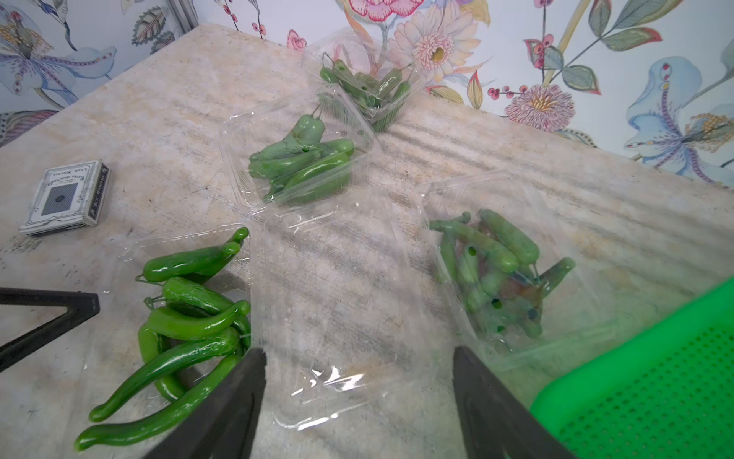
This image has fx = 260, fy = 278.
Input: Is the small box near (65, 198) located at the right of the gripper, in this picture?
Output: Nope
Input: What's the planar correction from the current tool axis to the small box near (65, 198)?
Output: Go 35.1 centimeters to the left and 2.8 centimeters down.
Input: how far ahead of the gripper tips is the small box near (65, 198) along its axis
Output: It's 21.8 centimeters.
